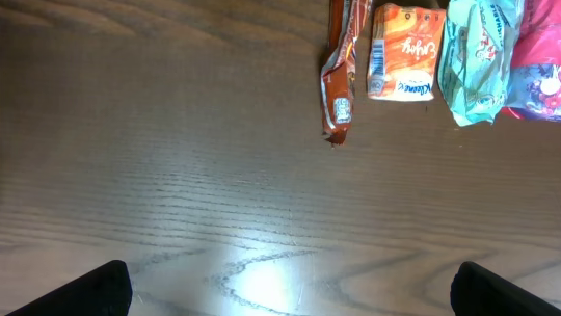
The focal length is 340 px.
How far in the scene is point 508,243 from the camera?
0.351 m

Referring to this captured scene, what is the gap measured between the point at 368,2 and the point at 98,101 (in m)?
0.226

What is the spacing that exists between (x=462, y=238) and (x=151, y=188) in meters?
0.311

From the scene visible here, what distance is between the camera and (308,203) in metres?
0.315

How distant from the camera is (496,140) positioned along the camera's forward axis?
0.324 meters

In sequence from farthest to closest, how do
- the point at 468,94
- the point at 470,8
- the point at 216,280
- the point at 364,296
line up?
the point at 364,296 → the point at 216,280 → the point at 468,94 → the point at 470,8

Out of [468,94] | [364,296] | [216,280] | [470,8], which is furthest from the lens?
[364,296]

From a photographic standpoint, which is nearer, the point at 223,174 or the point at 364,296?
the point at 223,174

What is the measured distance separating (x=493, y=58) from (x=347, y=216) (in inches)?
7.15

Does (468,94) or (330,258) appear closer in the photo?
(468,94)

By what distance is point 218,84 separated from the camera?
0.283m

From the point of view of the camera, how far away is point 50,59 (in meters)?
0.265

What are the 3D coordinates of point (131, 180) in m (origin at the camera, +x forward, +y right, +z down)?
(0.292, -0.128, 0.019)

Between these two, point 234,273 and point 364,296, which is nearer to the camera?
point 234,273

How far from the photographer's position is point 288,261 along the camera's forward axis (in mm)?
325

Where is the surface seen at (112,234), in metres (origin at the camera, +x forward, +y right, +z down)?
(0.300, -0.148, 0.067)

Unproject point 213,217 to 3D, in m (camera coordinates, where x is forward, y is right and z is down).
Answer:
(0.308, -0.061, 0.054)

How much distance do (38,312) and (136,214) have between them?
0.248 meters

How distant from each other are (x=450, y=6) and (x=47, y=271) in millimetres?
402

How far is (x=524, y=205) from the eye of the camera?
1.127 feet

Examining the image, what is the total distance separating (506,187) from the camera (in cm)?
33.6

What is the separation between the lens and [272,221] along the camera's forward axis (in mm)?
315

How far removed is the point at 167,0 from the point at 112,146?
0.412 feet
